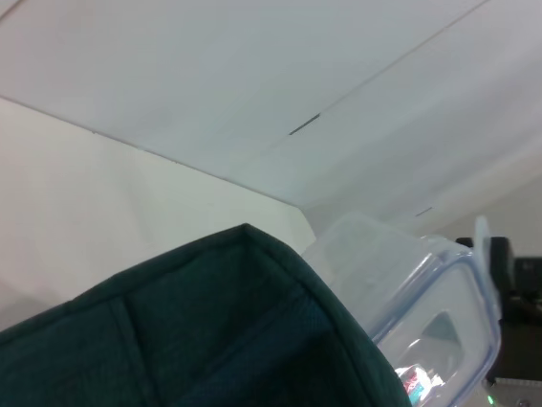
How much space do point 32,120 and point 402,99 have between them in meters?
0.459

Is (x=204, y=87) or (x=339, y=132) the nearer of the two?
(x=204, y=87)

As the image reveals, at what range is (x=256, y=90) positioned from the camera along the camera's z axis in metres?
0.576

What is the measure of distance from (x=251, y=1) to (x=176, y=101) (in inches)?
4.94

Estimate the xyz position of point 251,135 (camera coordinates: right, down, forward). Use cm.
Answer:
(-2.2, -7.7, 65.7)

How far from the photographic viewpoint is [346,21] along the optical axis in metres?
0.536

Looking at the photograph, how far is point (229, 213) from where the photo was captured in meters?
0.703

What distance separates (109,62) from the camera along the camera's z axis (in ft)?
1.478

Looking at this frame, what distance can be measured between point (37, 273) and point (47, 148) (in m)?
0.120

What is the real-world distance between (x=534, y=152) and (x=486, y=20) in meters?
0.728

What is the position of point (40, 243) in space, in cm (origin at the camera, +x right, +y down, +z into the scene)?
(-15.7, 2.7, 39.5)

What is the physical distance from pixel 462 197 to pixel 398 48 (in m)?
0.830

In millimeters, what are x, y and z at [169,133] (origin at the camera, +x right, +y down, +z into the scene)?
(-101, -70, 580)

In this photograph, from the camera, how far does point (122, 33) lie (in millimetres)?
428

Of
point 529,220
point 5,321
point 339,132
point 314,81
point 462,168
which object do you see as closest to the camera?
point 5,321

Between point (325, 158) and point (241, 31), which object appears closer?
point (241, 31)

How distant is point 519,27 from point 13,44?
56.6 cm

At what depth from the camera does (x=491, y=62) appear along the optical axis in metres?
0.757

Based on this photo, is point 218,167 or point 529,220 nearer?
point 218,167

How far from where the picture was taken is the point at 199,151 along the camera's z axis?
2.103 ft

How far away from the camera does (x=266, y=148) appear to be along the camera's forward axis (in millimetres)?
704

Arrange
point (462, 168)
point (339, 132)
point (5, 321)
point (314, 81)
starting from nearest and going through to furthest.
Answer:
point (5, 321) → point (314, 81) → point (339, 132) → point (462, 168)

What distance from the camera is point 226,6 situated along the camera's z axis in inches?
17.65
